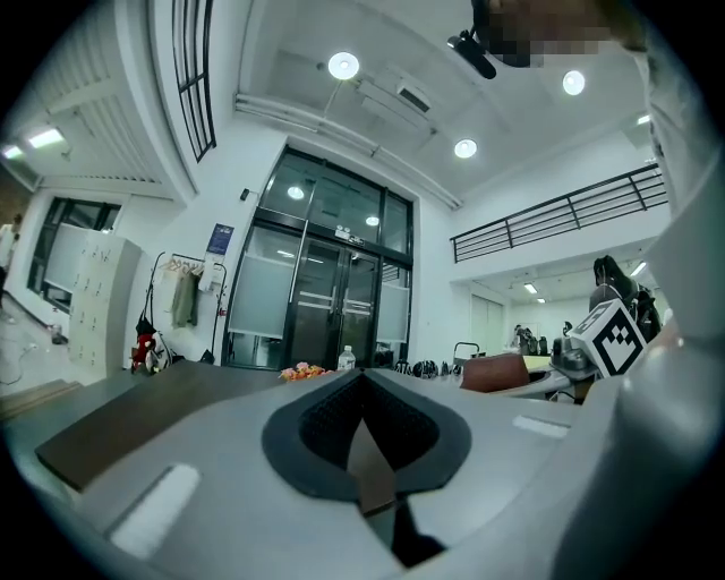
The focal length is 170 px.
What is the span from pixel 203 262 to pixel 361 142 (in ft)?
12.340

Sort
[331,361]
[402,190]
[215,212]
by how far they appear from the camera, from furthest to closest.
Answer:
[402,190]
[331,361]
[215,212]

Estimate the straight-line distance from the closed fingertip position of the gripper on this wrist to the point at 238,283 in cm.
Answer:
294.6

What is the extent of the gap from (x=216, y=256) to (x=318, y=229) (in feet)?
5.644

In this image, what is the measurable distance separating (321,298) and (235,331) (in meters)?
1.489

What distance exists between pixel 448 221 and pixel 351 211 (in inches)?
114.05

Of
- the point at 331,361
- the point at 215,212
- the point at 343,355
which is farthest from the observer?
the point at 331,361

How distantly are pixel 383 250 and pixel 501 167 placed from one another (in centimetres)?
371.9

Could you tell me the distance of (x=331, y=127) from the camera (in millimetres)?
2790

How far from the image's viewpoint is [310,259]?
2.936 meters

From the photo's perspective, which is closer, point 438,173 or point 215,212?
point 215,212

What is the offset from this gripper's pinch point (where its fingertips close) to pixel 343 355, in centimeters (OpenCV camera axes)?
(-9.3, 27.1, 63.6)

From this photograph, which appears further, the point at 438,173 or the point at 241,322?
the point at 438,173

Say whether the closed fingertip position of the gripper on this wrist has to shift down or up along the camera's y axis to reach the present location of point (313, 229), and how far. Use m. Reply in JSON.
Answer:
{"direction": "up", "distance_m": 1.043}

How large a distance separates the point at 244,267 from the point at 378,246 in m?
2.562

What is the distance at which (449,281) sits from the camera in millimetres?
4084

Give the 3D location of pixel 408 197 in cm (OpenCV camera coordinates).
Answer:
(124.4, -235.0, 425.0)

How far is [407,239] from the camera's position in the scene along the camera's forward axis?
4180 millimetres

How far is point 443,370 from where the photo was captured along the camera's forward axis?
311.7cm

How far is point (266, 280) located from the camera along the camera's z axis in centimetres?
255.0

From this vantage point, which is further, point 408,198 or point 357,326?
point 408,198

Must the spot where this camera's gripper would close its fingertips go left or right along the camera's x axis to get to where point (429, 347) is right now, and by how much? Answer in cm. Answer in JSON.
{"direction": "right", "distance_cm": 146.7}

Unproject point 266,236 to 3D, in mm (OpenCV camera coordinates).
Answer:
(-1629, -825, 2642)

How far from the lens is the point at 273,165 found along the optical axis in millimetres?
2605

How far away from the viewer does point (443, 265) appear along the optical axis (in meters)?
4.075

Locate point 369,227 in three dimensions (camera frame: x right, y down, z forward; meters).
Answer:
(0.168, -1.284, 3.704)

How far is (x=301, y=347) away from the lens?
8.662 ft
